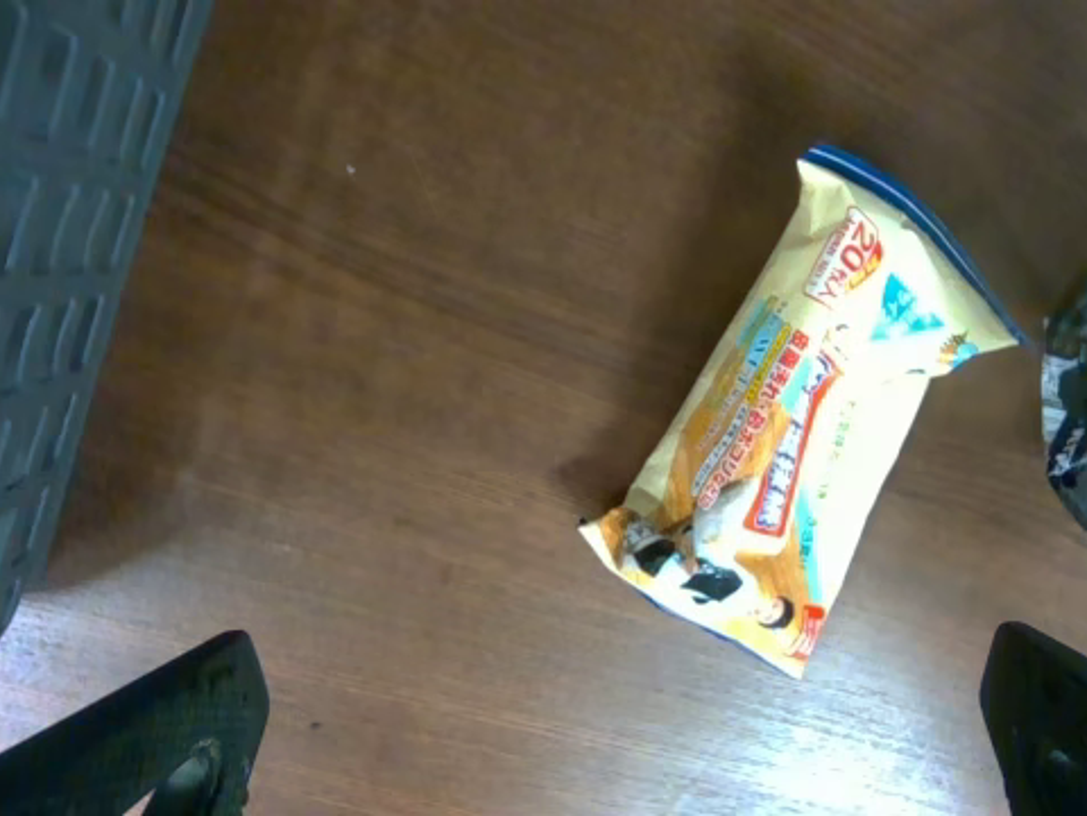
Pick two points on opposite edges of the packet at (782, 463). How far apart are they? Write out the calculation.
Physical size ≈ 19.7 cm
Edge pixels: (690, 619), (932, 214)
Size in the image = √((932 − 690)² + (619 − 214)²) = 472 px
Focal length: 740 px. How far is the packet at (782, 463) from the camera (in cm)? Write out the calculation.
Depth = focal length × physical size ÷ size in the image = 740 × 19.7 ÷ 472 = 30.9 cm
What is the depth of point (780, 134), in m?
0.331
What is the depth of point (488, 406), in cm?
32.8
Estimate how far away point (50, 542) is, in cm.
30.5
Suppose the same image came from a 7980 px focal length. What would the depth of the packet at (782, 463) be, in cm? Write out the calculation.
Depth = focal length × physical size ÷ size in the image = 7980 × 19.7 ÷ 472 = 333.1 cm
